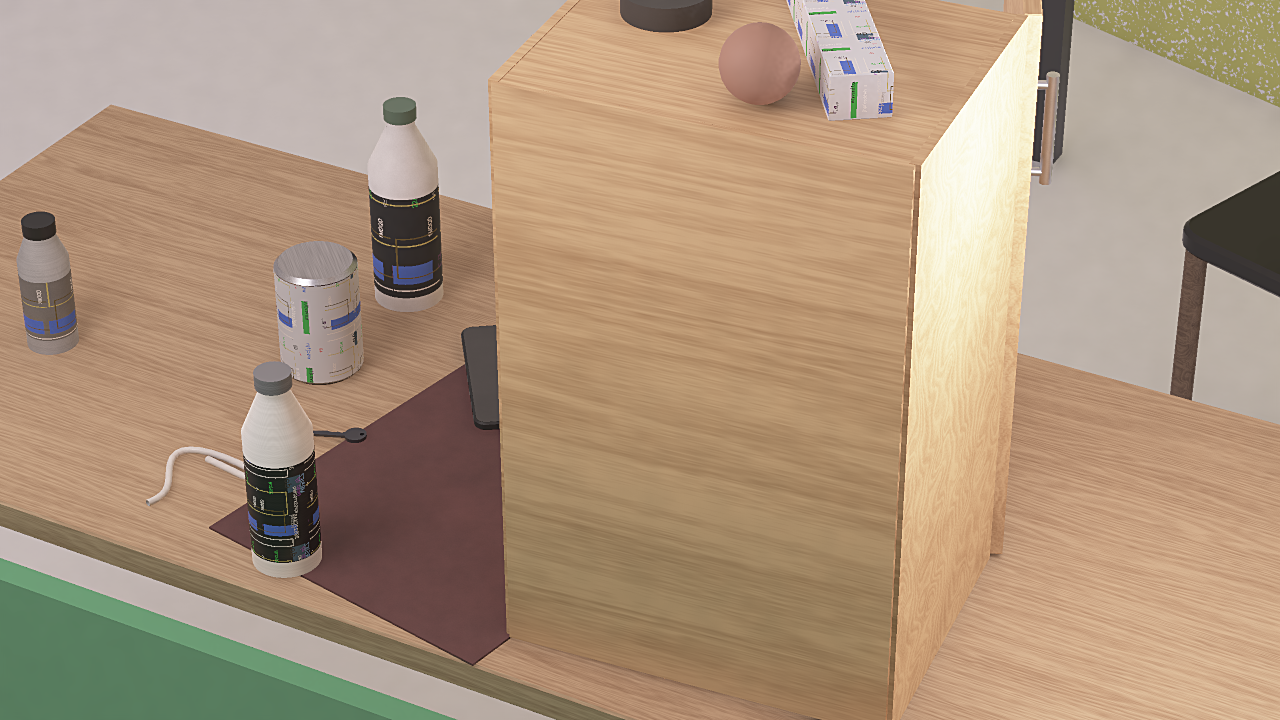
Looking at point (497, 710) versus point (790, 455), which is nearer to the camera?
point (790, 455)

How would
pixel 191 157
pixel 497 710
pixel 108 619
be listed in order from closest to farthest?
pixel 108 619, pixel 191 157, pixel 497 710

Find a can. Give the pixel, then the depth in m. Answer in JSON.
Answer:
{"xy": [319, 312], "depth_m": 2.680}

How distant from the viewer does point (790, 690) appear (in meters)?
2.33

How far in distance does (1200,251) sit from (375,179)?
51.83 inches

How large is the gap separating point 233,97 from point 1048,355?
1471 millimetres

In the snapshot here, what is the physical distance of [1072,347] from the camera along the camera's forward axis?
14.282 feet

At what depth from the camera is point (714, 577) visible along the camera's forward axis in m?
2.30

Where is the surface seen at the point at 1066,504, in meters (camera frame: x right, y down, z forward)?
(0.358, 0.121, 2.568)

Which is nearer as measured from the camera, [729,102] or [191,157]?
[729,102]

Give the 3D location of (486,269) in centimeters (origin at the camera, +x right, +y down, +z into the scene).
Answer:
(-14.5, -8.6, 289.2)

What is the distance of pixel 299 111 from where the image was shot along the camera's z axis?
16.269 feet

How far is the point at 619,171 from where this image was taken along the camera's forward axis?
214.4 centimetres

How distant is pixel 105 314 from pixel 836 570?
2.898 feet

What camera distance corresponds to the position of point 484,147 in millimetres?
4855

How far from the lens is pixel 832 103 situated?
209.3cm

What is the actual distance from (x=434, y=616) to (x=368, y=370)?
0.37 m

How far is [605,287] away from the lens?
220.1cm
